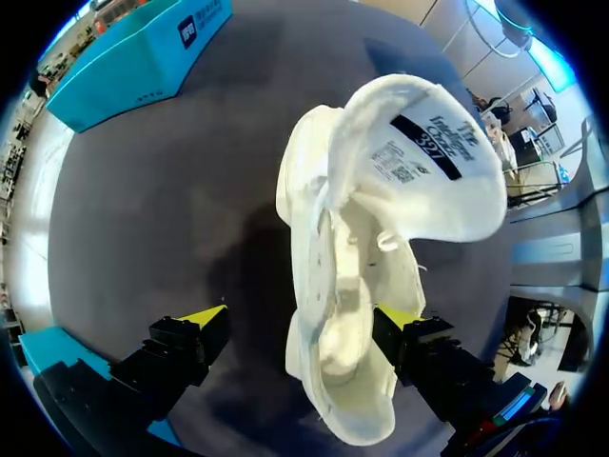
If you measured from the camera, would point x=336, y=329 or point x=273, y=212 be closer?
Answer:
Point x=336, y=329
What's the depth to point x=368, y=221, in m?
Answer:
Approximately 0.185 meters
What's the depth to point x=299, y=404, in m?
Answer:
Approximately 0.179 meters
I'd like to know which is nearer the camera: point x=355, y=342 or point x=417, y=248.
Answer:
Point x=355, y=342
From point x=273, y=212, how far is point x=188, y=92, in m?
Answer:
Approximately 0.234 meters
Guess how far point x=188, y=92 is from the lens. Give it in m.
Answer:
Approximately 0.209 meters
